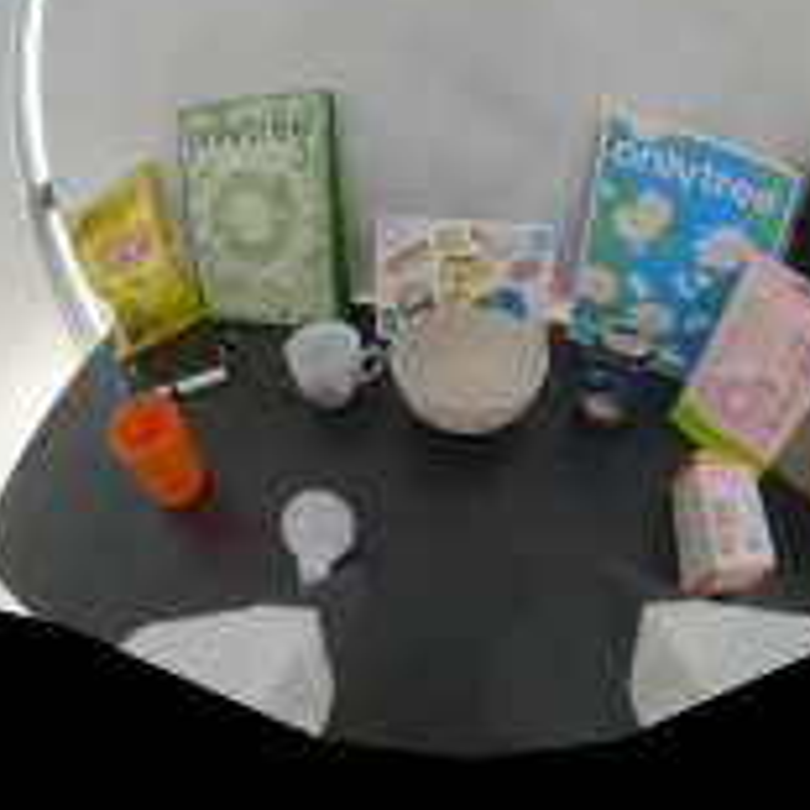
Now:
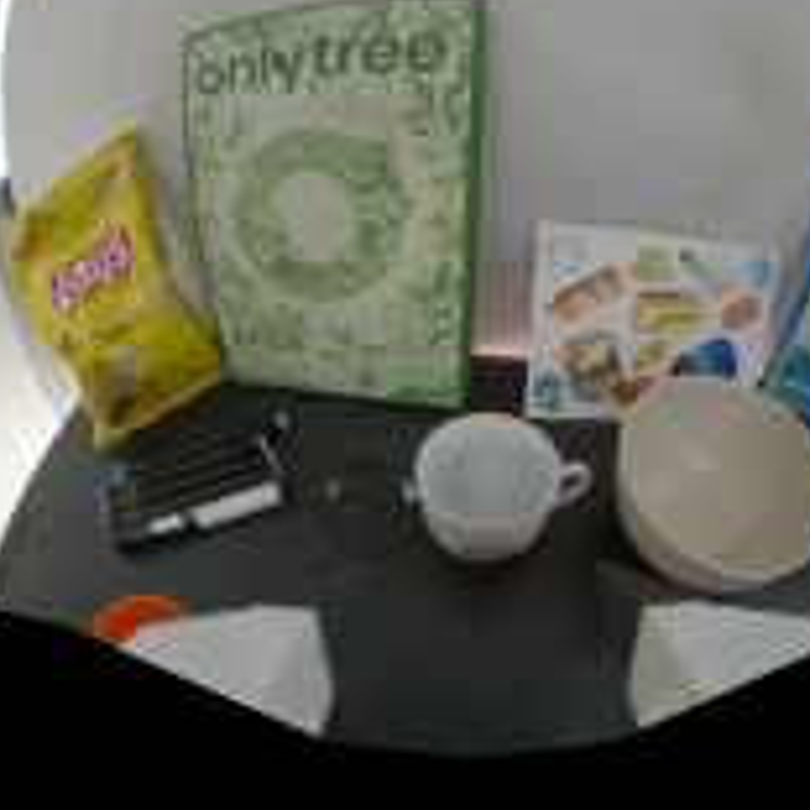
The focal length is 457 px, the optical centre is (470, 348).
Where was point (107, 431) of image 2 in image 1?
[127, 345]
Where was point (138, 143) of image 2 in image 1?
[152, 171]
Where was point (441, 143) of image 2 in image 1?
[313, 176]
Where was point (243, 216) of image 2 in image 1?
[213, 217]
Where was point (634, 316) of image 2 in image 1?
[440, 272]
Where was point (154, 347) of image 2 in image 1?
[160, 294]
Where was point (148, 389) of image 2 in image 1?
[156, 320]
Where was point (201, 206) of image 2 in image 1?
[191, 210]
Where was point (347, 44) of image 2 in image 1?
[264, 123]
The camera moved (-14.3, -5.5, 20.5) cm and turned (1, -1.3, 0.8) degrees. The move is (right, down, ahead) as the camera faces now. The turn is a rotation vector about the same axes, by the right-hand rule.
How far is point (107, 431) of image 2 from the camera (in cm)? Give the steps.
In image 1: (127, 345)
Lens distortion: too large to triangulate
Depth by eye ≈ 28.6 cm
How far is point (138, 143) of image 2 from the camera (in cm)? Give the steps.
In image 1: (152, 171)
Lens distortion: too large to triangulate
Depth by eye ≈ 26.4 cm
